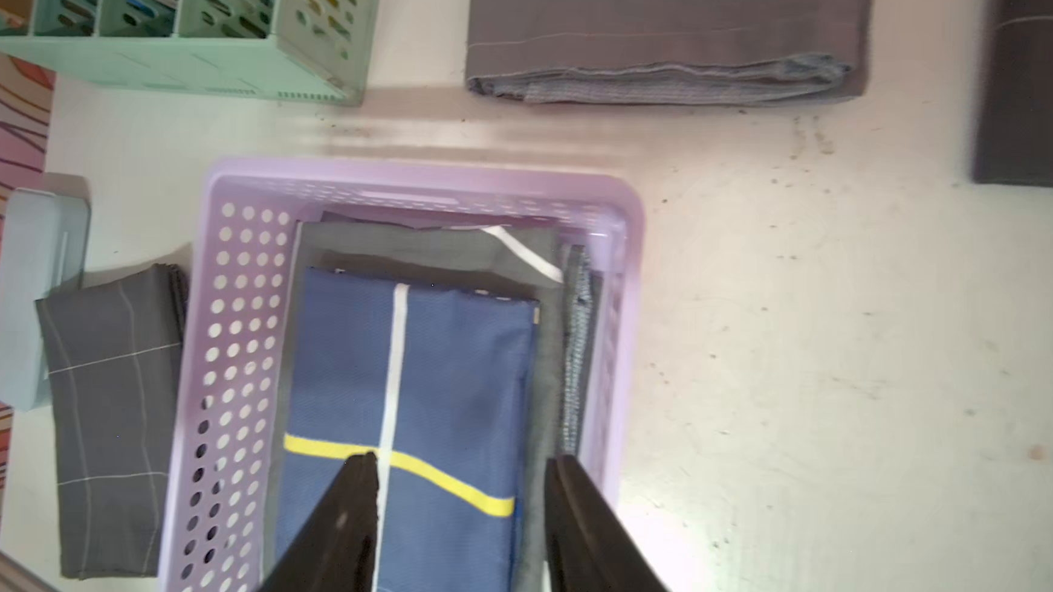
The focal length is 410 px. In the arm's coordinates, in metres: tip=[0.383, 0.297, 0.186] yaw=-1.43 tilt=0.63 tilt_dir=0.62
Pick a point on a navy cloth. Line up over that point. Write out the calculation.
Navy cloth: pixel (447, 546)
Where the gripper would land: (558, 367)
Error right in the image: about -0.062 m
Error up in the image: about -0.096 m
Image right, in the arm's axes = (cos(yaw), sin(yaw)) = (cos(-1.43), sin(-1.43)) = (0.140, -0.990)
Image up, in the arm's axes = (-sin(yaw), cos(yaw)) = (0.990, 0.140)
Move = error right * image right + error up * image up = -0.062 * (0.140, -0.990) + (-0.096) * (0.990, 0.140) = (-0.104, 0.048) m
Goal = tip + move = (0.383, 0.297) + (-0.104, 0.048) = (0.279, 0.345) m
Length of the move = sqrt((-0.104)^2 + 0.048^2) = 0.115 m
Lined up before moving (within 0.02 m)? 0.115 >= 0.02, so no
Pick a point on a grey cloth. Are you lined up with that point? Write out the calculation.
Grey cloth: pixel (112, 328)
Where the gripper would land: (558, 367)
Error right in the image: about -0.397 m
Error up in the image: about 0.005 m
Image right, in the arm's axes = (cos(yaw), sin(yaw)) = (cos(-1.43), sin(-1.43)) = (0.140, -0.990)
Image up, in the arm's axes = (-sin(yaw), cos(yaw)) = (0.990, 0.140)
Move = error right * image right + error up * image up = -0.397 * (0.140, -0.990) + 0.005 * (0.990, 0.140) = (-0.051, 0.394) m
Goal = tip + move = (0.383, 0.297) + (-0.051, 0.394) = (0.332, 0.691) m
Length of the move = sqrt((-0.051)^2 + 0.394^2) = 0.397 m
Lined up (within 0.02 m)? 0.397 >= 0.02, so no
